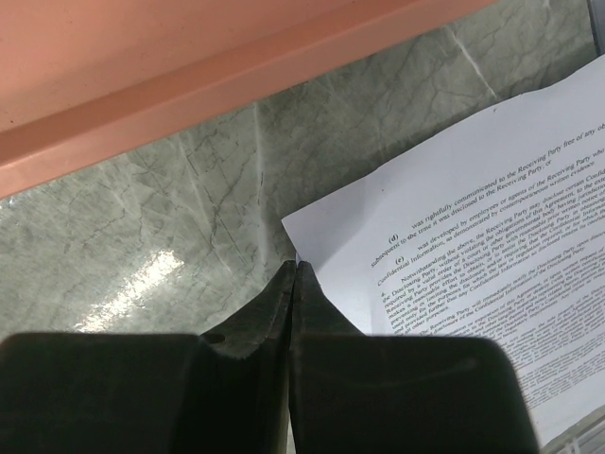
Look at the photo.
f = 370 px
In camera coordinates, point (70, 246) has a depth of 5.1 inches.
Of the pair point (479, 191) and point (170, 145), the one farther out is point (479, 191).
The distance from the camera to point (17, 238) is 4.9 inches.
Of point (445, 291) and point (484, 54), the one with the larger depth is point (445, 291).
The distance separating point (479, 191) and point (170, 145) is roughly 5.0 inches.
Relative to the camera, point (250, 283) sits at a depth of 6.2 inches.
